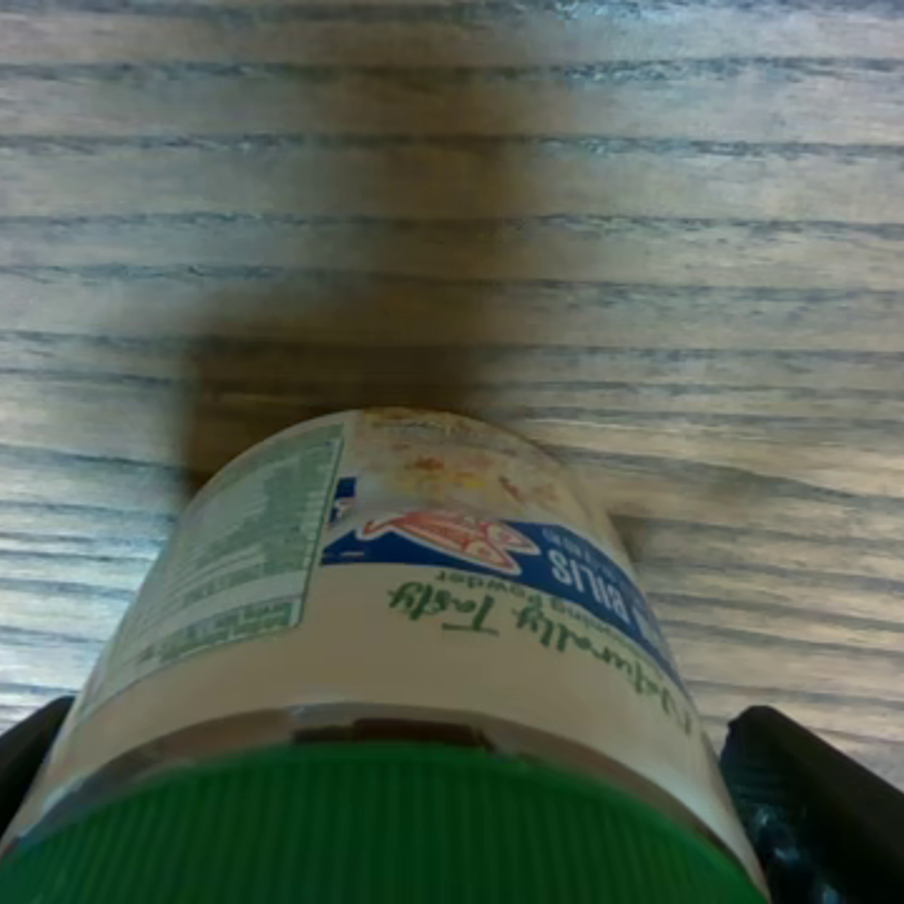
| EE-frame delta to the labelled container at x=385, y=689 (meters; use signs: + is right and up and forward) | (+0.00, +0.03, -0.02) |
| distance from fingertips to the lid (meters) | 0.04 |
